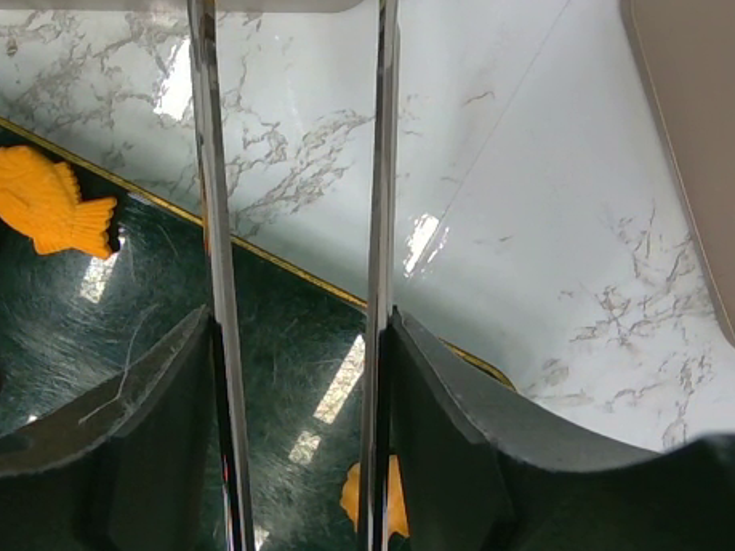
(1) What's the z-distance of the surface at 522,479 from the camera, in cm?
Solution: 6 cm, roughly.
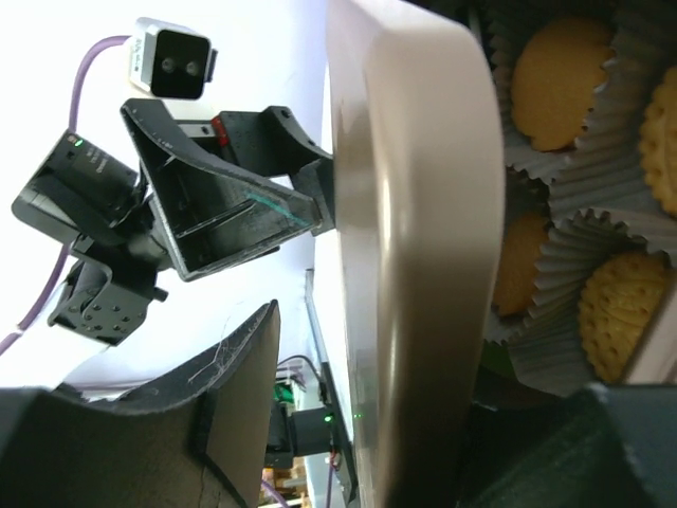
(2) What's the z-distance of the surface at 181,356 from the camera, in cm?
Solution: 90 cm, roughly.
